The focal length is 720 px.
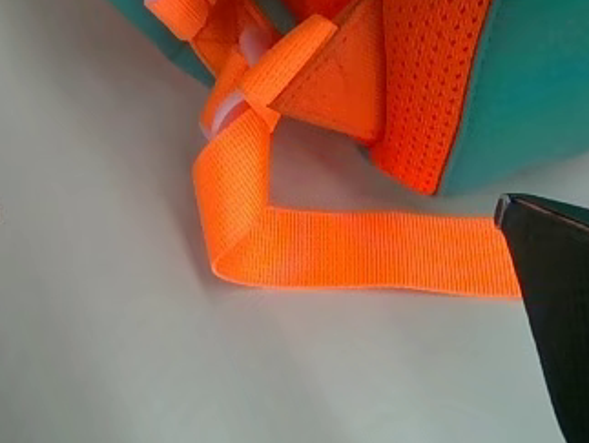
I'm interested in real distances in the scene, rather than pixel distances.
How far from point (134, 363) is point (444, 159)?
87 millimetres

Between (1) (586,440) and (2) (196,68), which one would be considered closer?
(1) (586,440)

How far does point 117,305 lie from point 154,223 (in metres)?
0.03

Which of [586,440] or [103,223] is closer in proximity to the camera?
[586,440]

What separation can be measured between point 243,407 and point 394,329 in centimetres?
4.1

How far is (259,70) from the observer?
0.523ft

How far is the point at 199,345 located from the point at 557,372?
0.332 feet

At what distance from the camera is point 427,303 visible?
0.18 meters

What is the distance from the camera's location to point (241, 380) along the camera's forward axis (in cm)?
17.4

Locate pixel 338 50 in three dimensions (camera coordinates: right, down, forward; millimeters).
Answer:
(9, -37, 154)

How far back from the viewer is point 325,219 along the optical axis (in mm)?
187

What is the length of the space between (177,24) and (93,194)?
0.171 ft

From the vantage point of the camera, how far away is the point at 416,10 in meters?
0.14

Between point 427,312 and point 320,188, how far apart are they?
4.2cm

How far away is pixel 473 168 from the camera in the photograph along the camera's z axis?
173mm

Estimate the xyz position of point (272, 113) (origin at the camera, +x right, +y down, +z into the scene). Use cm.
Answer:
(-0.5, -2.6, 17.1)

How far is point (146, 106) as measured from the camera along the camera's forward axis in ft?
0.69

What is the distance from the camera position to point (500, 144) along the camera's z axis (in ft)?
0.55

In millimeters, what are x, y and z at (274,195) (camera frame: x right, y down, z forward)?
(-6, -7, 193)

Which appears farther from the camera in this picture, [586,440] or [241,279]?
[241,279]

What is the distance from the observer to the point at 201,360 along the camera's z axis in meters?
0.18
